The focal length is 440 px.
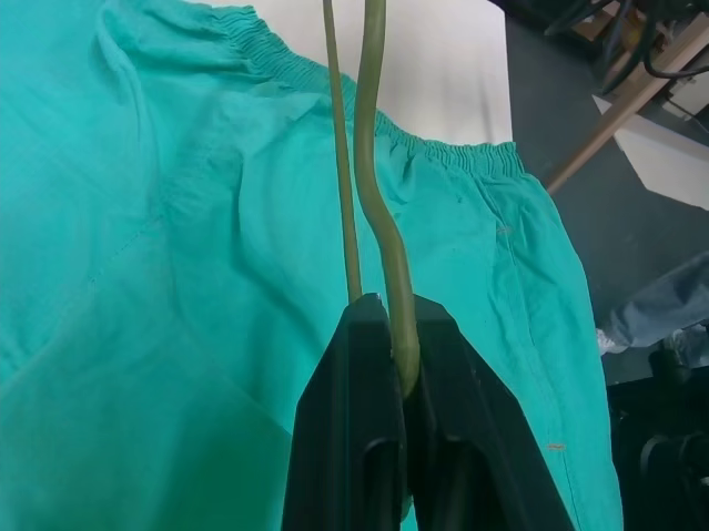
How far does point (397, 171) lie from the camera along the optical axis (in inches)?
10.43

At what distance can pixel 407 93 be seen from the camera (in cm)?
35.5

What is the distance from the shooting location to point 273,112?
9.97 inches

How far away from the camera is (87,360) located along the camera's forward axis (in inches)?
5.84

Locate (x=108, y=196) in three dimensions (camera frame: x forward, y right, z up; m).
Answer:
(0.188, -0.107, 0.030)

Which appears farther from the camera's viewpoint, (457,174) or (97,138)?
(457,174)

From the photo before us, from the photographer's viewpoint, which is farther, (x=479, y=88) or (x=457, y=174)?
(x=479, y=88)

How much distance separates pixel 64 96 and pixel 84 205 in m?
0.067

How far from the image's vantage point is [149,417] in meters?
0.146

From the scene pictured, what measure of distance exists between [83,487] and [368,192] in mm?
124

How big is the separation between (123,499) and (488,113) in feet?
1.239

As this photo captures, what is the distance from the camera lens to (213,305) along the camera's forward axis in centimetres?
17.7

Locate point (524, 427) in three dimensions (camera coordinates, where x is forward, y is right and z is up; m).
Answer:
(0.063, 0.025, -0.024)

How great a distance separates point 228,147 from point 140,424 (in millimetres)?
142

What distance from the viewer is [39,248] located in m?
0.164

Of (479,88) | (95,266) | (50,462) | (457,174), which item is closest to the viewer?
(50,462)

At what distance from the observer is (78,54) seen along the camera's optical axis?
223 mm

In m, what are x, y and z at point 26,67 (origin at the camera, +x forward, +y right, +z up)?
(0.207, -0.158, 0.096)

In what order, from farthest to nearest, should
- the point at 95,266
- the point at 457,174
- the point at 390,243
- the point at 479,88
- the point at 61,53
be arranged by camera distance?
1. the point at 479,88
2. the point at 457,174
3. the point at 61,53
4. the point at 95,266
5. the point at 390,243

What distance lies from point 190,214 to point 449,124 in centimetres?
23.3

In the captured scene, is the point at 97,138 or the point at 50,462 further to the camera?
the point at 97,138

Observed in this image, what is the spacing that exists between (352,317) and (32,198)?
16.5 centimetres

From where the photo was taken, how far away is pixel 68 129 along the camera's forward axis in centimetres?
19.8
